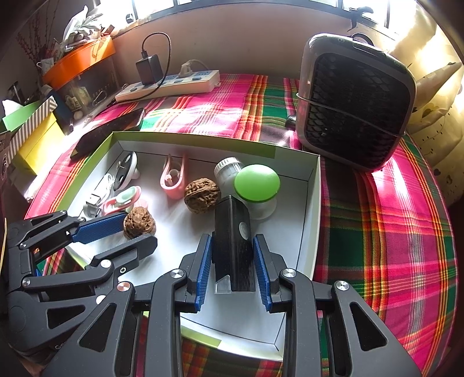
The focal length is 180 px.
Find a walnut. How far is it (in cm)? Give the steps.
Position in the image: (202, 195)
Edges: (186, 205), (216, 185)
Size in pixels = √((216 − 186)² + (205 − 185)²) = 36 px
Real size ≈ 2.8 cm
Distance from the camera = focal length × real size / size in pixels = 180 × 2.8 / 36 = 14.0 cm
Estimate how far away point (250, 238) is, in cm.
11.8
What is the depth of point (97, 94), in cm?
37.0
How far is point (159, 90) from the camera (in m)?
0.30
